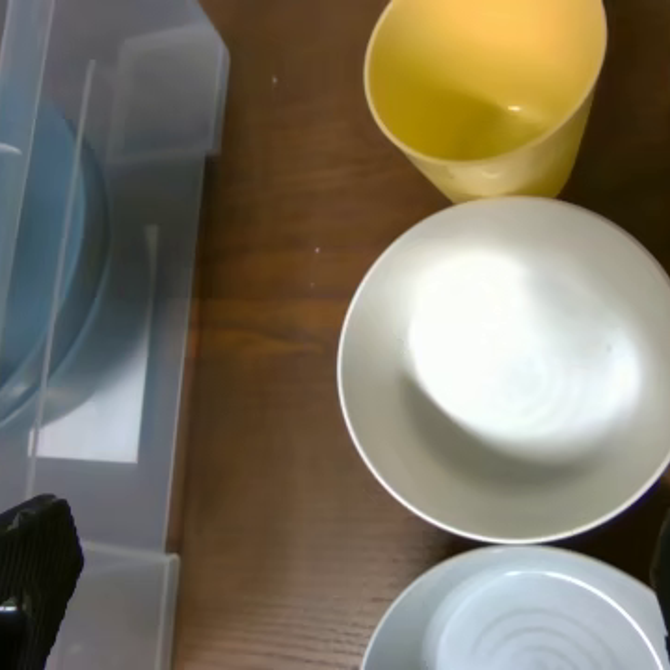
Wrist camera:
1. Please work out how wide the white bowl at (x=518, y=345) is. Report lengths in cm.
11.8 cm
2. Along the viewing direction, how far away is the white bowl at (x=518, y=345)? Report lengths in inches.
9.8 in
